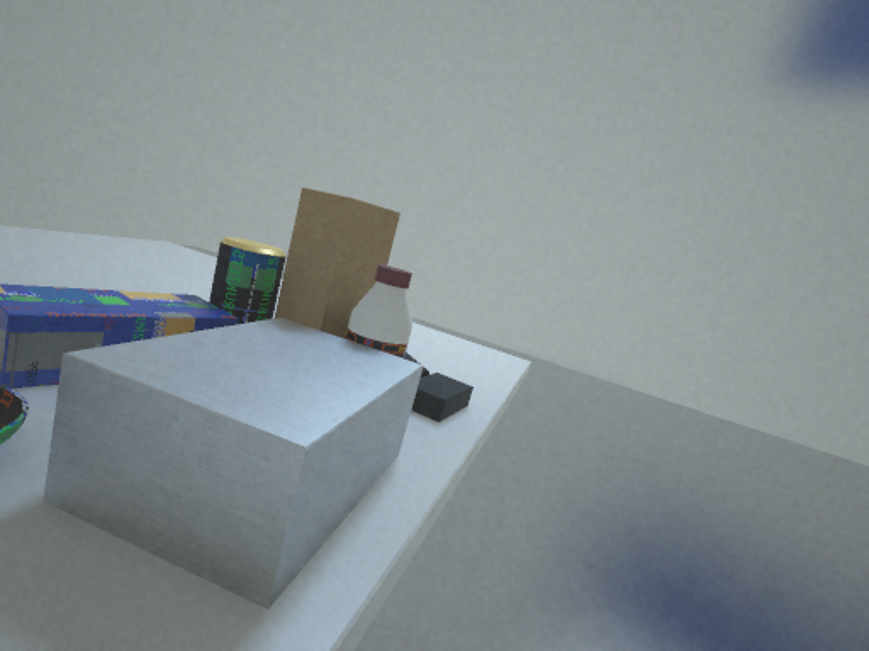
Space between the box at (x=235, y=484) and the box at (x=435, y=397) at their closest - 10.1 centimeters
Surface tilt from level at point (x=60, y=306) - 0 deg
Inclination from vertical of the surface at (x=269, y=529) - 0 deg
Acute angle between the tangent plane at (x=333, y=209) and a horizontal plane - 90 deg
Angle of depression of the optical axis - 10 deg
